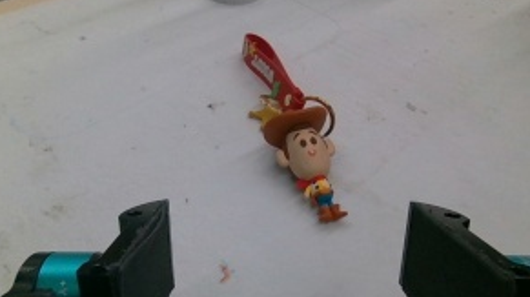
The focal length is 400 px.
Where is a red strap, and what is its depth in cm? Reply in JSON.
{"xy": [261, 59], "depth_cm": 29.1}
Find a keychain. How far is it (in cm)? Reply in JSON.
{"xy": [290, 122], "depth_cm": 23.2}
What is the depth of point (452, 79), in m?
0.309
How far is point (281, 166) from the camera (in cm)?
24.9
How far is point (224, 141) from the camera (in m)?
0.264
